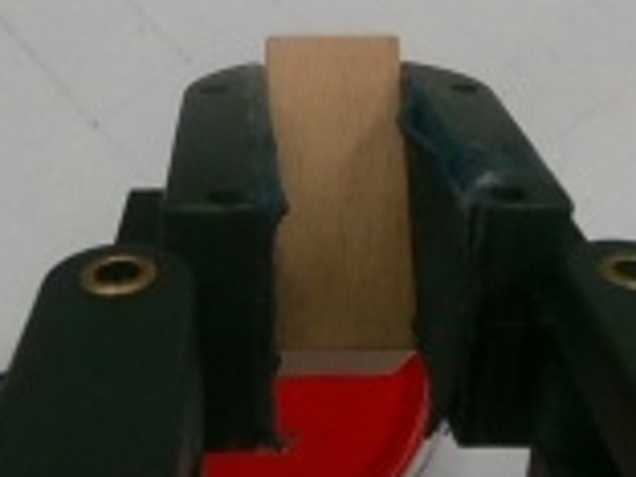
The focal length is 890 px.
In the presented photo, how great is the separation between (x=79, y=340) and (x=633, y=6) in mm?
207

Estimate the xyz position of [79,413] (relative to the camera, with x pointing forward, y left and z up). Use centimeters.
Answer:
(6.2, 1.7, -1.2)

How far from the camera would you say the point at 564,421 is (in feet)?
0.272

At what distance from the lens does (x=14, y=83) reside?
23.4 cm

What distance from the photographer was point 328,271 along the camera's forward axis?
102 mm

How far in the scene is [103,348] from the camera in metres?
0.068

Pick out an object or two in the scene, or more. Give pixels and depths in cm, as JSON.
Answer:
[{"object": "small upright wooden block", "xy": [344, 242], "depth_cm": 10.3}]

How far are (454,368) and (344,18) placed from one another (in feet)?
0.544

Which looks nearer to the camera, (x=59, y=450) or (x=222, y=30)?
(x=59, y=450)

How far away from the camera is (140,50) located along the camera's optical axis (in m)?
0.237

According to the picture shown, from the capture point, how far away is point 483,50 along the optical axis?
231 mm

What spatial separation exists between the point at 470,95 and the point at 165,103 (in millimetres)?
140

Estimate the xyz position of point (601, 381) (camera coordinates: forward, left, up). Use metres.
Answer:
(0.072, -0.023, -0.011)

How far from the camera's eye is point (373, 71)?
0.359 ft

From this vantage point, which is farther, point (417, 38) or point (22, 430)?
point (417, 38)

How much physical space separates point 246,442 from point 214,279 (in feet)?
0.057

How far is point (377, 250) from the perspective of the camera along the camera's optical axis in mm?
103

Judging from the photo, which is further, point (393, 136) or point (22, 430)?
point (393, 136)
